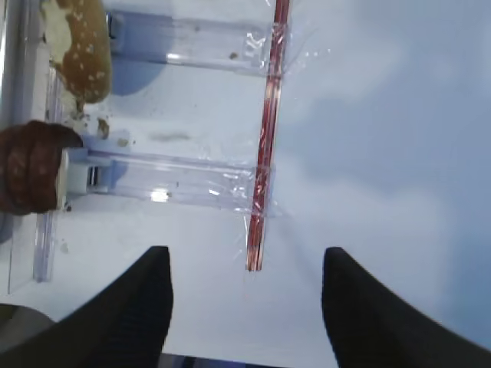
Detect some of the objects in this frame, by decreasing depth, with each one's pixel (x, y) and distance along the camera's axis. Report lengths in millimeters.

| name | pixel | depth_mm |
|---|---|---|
| clear plastic strip | [44, 236] | 299 |
| clear plastic strip | [156, 179] | 293 |
| red copper strip | [255, 240] | 293 |
| clear plastic strip | [147, 37] | 285 |
| dark brown pastry | [31, 153] | 236 |
| brown bread roll | [76, 33] | 209 |

